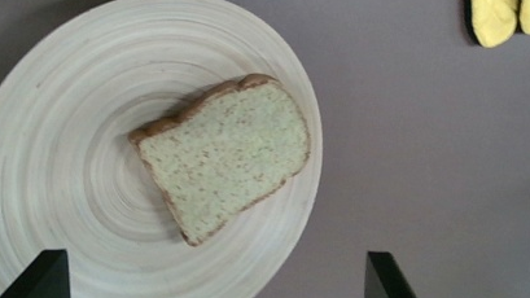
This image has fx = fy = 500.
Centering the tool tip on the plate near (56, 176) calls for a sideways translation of 13.9 centimetres to the left.
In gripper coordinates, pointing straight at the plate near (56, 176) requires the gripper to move down.
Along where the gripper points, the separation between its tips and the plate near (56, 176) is 22.1 centimetres.
